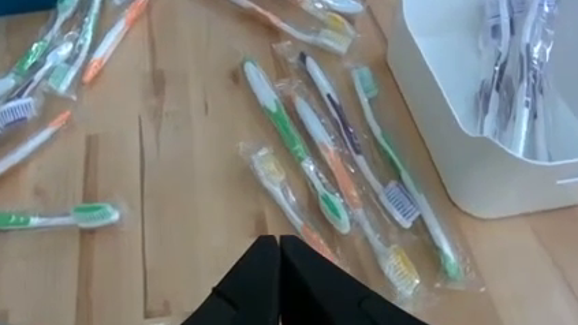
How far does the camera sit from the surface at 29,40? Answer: About 15.8 inches.
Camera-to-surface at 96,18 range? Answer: Maybe 16.0 inches.
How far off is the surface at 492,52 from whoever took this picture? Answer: The surface at 492,52 sits about 15.2 inches away.
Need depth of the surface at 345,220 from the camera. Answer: The camera is 11.9 inches from the surface at 345,220.
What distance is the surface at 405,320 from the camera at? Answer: That's 2.6 inches.
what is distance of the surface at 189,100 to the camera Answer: Close to 14.5 inches.
